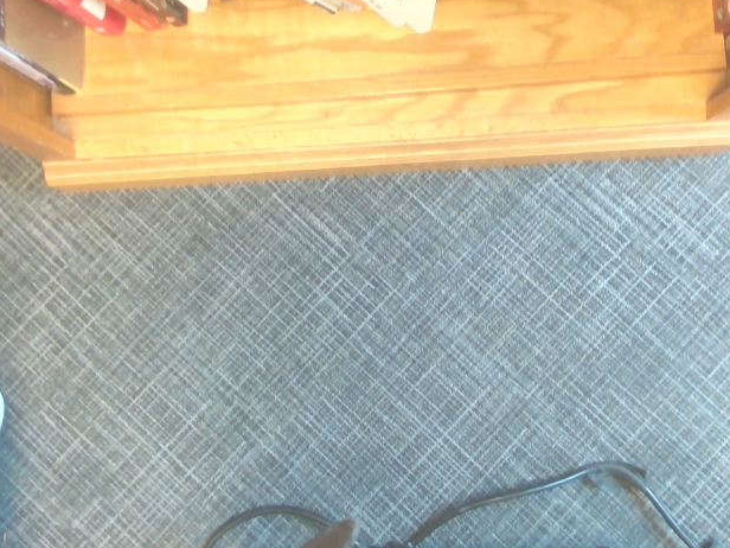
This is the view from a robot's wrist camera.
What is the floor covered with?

Grey patterned carpet

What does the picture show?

A view down onto a grey crosshatched carpet, with the base of a wooden shelf holding some items at the top and a black cable at the bottom.

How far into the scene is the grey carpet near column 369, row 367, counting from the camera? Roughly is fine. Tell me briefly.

Maybe 423mm.

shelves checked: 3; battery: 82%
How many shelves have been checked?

3 shelves have been checked.

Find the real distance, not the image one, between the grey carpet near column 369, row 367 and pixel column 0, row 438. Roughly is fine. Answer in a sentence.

That's roughly 218mm.

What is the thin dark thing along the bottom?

A black cable

